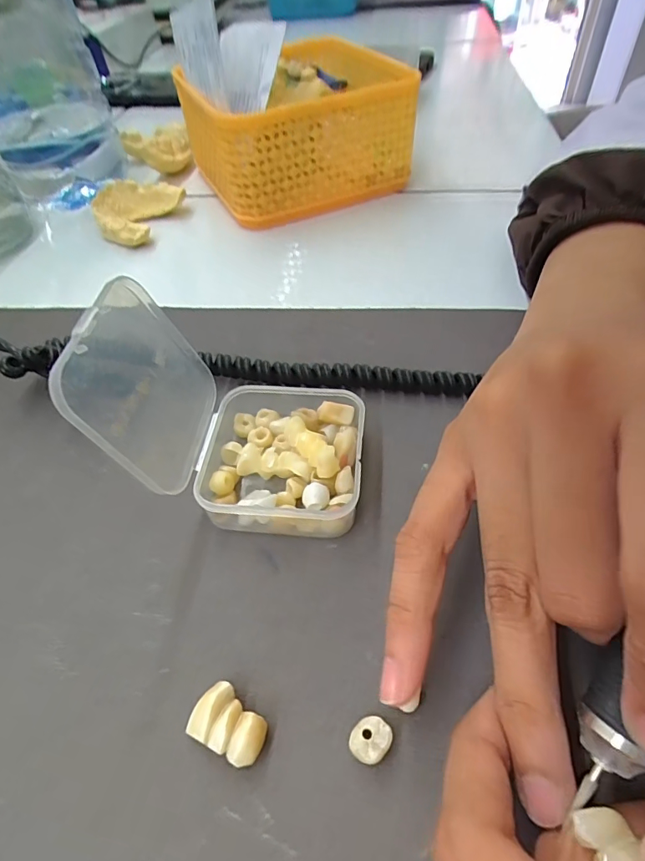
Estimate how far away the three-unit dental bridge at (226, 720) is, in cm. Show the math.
Endpoints: (197, 701), (263, 746)
True span ~ 2.1 cm
Apparent span = sqrt((263 - 197)**2 + (746 - 701)**2) = 80 px
Focal length ~ 470 px
Depth = focal length * true span / apparent span = 470 * 2.1 / 80 = 12.3 cm
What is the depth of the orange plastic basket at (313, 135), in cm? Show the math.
Endpoints: (187, 136), (419, 89)
True span ~ 16.0 cm
Apparent span = sqrt((419 - 187)**2 + (136 - 89)**2) = 237 px
Depth = focal length * true span / apparent span = 470 * 16.0 / 237 = 31.7 cm
